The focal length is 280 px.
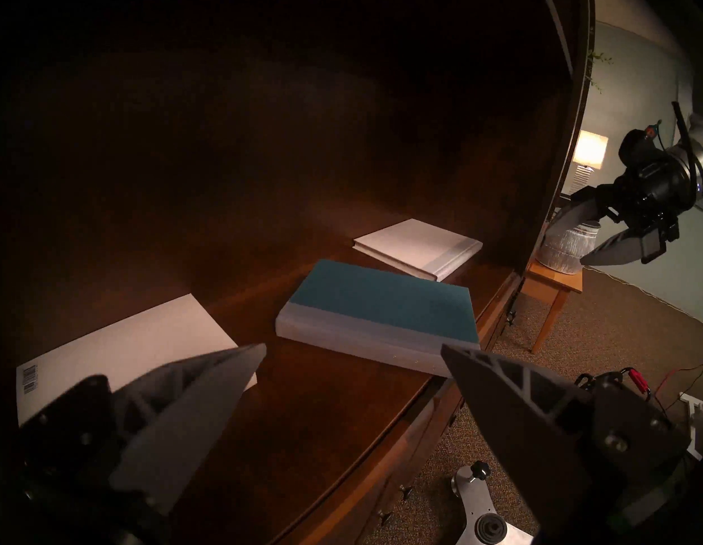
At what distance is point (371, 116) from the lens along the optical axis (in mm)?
464

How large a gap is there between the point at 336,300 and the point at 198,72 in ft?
1.006

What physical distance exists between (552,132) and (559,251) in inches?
40.27

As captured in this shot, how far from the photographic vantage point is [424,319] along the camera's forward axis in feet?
1.118

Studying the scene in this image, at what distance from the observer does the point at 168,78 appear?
229 millimetres

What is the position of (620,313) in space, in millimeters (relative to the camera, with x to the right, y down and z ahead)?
(2158, 327, 1812)

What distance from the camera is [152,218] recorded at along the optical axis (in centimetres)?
27.8

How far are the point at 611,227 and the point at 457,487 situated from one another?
280.2 centimetres

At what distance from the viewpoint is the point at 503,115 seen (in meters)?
0.503

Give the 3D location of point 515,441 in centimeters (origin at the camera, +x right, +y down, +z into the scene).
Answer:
(4.4, 4.6, 6.5)

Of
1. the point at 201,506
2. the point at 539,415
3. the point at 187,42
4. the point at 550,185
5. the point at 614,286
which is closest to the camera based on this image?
the point at 539,415

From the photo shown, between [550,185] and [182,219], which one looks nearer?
[182,219]

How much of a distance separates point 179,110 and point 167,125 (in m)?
0.020

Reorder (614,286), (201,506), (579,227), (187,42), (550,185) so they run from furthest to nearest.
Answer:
1. (614,286)
2. (579,227)
3. (550,185)
4. (187,42)
5. (201,506)

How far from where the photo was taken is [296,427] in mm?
239

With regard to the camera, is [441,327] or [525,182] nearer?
[441,327]

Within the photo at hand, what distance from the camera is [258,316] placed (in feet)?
1.193

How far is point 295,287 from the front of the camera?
1.418ft

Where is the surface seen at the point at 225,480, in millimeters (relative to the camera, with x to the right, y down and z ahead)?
(-100, 165, 190)

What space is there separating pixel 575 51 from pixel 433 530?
1.235 metres

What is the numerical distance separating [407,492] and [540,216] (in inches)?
23.14

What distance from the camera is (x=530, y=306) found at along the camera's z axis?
1.810 meters

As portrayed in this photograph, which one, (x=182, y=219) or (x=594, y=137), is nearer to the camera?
(x=182, y=219)
